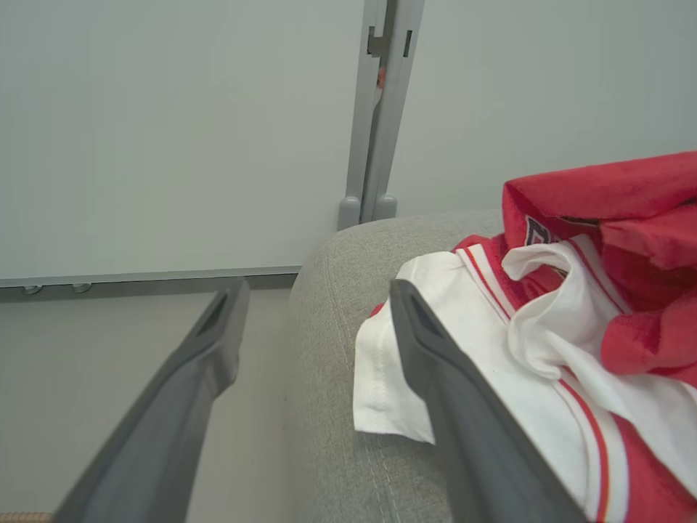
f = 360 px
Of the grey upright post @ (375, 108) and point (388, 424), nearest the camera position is point (388, 424).
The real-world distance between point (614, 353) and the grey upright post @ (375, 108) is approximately 49.1 centimeters.
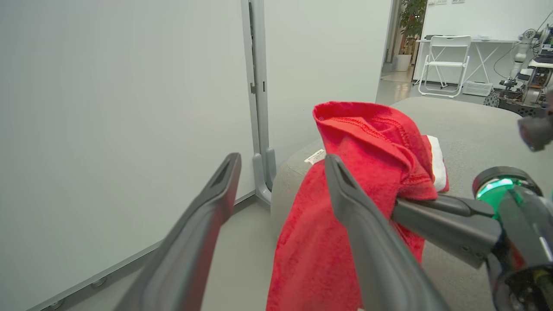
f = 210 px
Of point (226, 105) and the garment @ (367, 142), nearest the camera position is the garment @ (367, 142).
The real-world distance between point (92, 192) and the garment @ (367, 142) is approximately 57.4 centimeters.
